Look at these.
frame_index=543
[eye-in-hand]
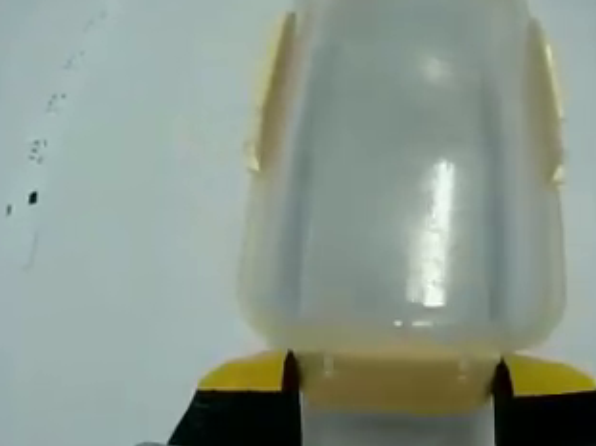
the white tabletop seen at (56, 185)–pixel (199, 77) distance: 0.136 m
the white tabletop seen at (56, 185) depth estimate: 0.265 m
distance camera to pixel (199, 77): 0.257 m
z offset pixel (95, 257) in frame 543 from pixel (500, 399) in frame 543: 0.154 m
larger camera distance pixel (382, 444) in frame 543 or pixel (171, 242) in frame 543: Pixel (171, 242) in frame 543
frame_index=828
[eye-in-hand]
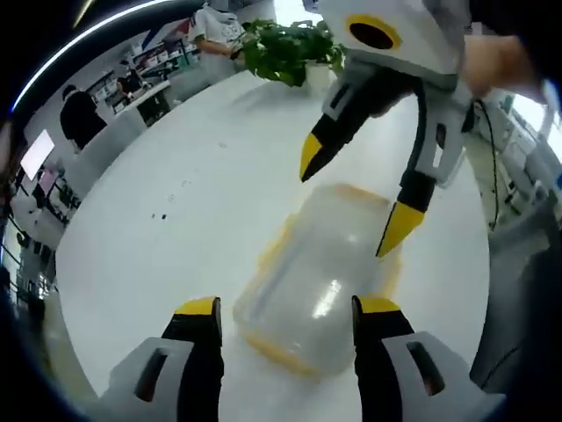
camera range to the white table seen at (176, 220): 0.287 m
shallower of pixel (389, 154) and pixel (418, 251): Pixel (418, 251)
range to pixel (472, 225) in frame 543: 0.177 m
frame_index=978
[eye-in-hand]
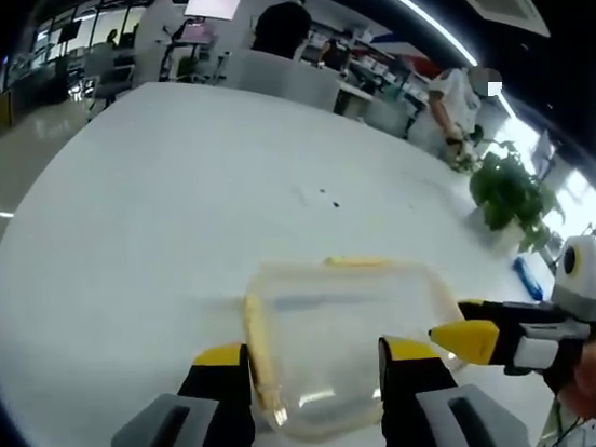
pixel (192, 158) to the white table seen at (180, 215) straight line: 0.122 m
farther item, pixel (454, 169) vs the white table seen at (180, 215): Pixel (454, 169)
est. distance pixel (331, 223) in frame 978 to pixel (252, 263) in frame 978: 0.132 m
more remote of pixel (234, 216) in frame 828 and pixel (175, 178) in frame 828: Pixel (175, 178) in frame 828
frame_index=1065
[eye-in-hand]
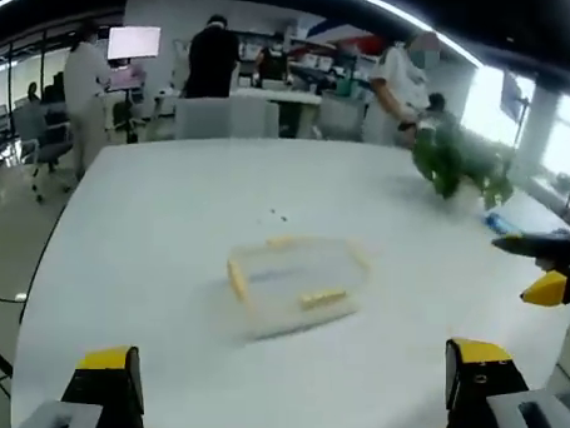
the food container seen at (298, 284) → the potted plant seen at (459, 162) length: 0.582 m
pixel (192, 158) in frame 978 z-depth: 0.312 m
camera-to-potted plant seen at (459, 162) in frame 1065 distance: 0.625 m
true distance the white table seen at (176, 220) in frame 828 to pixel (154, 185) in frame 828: 0.155 m
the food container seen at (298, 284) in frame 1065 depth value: 0.400 m
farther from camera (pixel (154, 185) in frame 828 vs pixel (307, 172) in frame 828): Pixel (154, 185) in frame 828
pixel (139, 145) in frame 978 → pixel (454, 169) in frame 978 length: 1.438 m
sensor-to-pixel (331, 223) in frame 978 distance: 0.308 m
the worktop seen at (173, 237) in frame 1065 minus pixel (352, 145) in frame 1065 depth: -0.754 m
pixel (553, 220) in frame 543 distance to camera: 0.177 m
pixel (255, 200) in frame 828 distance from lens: 0.292 m
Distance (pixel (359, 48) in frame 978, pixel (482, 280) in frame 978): 4.911 m
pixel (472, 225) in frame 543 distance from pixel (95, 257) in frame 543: 0.223 m
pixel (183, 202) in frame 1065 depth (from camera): 0.565 m
